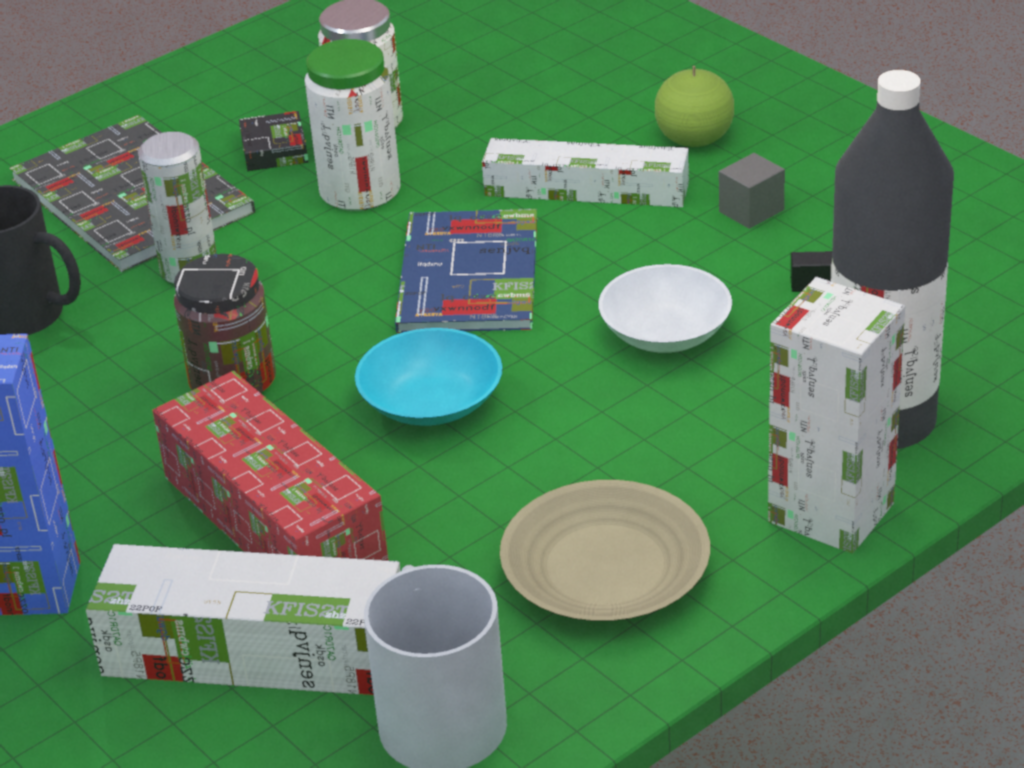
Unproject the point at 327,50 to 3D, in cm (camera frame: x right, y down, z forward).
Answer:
(-16.8, -30.4, 207.8)

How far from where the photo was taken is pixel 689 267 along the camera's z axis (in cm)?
197.0

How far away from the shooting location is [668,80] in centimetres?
216.2

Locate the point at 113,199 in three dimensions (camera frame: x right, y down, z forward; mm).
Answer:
(-375, -174, 2144)

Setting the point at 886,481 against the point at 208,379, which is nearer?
the point at 886,481

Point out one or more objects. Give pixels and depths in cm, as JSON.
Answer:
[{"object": "bowl", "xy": [428, 375], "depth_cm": 191.5}, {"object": "book", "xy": [114, 192], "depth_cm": 215.4}]

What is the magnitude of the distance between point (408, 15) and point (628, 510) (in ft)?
2.808

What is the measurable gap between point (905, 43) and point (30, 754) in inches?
93.88

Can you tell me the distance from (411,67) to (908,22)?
61.28 inches

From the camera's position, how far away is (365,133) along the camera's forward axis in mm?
2075

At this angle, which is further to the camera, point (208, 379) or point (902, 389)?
point (208, 379)

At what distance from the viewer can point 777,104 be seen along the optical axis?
7.342 ft

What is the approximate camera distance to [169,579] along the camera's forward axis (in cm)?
163.6

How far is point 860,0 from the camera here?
374.7 centimetres

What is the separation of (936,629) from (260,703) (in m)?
1.157

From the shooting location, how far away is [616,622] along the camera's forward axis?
5.482 ft

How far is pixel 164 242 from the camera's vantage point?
2.019 meters

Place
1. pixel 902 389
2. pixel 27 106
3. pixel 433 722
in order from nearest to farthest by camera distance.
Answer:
pixel 433 722
pixel 902 389
pixel 27 106
